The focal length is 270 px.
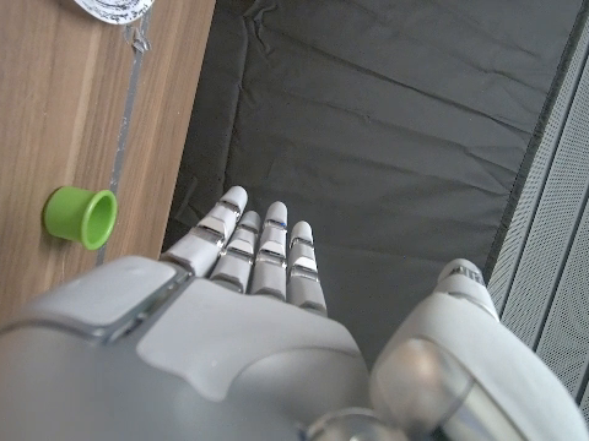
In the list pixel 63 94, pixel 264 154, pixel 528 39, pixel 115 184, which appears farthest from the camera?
pixel 528 39

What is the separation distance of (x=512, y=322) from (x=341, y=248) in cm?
119.7

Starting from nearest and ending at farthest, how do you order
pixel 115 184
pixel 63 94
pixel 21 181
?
pixel 21 181 → pixel 63 94 → pixel 115 184

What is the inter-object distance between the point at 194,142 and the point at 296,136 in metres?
0.21

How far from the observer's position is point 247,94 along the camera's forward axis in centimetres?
58.1

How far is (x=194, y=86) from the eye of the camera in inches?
21.41

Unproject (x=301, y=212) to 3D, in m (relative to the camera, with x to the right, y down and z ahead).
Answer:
(0.017, -0.016, 0.636)

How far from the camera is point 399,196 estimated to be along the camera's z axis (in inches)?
26.36

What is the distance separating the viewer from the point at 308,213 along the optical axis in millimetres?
639

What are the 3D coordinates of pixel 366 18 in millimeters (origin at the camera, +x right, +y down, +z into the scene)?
(156, -401, 596)

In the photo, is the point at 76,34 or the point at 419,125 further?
the point at 419,125

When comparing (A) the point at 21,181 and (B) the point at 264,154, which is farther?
(B) the point at 264,154

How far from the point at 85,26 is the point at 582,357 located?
1.63 metres

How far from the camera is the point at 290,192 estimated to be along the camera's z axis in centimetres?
62.5

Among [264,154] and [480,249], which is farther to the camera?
[480,249]

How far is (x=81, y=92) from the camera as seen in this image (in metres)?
0.24

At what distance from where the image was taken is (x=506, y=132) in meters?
0.69

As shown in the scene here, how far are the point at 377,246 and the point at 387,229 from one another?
0.05 meters

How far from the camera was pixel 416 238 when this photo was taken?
0.69 m

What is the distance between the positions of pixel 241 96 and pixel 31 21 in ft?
1.39

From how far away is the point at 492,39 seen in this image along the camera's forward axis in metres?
0.65

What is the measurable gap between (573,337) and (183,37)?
1.59 m

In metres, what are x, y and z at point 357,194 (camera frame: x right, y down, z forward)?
(0.153, -0.058, 0.651)
